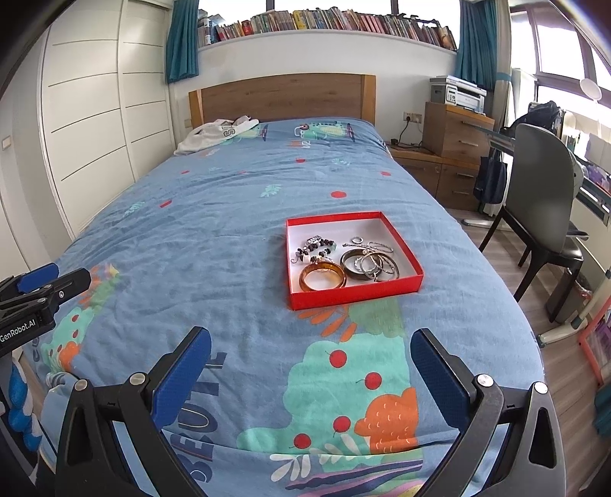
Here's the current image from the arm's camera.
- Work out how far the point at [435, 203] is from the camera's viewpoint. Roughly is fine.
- approximately 65 centimetres
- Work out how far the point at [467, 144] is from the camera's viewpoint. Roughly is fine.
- approximately 135 centimetres
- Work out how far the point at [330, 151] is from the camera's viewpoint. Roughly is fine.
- approximately 107 centimetres
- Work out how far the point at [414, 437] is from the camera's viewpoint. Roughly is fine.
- approximately 19 centimetres
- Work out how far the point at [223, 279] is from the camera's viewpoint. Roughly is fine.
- approximately 38 centimetres
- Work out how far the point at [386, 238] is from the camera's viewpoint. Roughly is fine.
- approximately 46 centimetres
